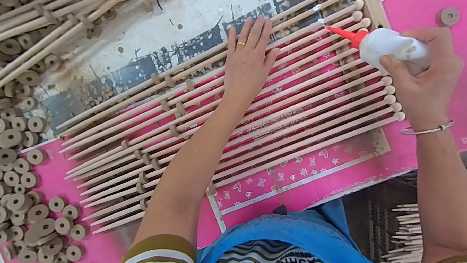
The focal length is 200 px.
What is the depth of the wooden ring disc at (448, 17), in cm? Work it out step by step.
Opposite edges: (436, 16), (460, 16)
Actual span ≈ 4.9 cm
Span in pixels = 460 - 436 = 24 px
Distance from the camera = focal length × actual span / span in pixels = 200 × 4.9 / 24 = 40.8 cm
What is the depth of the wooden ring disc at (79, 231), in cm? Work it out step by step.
Opposite edges: (69, 232), (86, 232)
Actual span ≈ 3.9 cm
Span in pixels = 86 - 69 = 17 px
Distance from the camera = focal length × actual span / span in pixels = 200 × 3.9 / 17 = 45.9 cm
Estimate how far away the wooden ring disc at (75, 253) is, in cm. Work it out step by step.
Opposite edges: (65, 253), (83, 253)
Actual span ≈ 4.1 cm
Span in pixels = 83 - 65 = 18 px
Distance from the camera = focal length × actual span / span in pixels = 200 × 4.1 / 18 = 45.6 cm
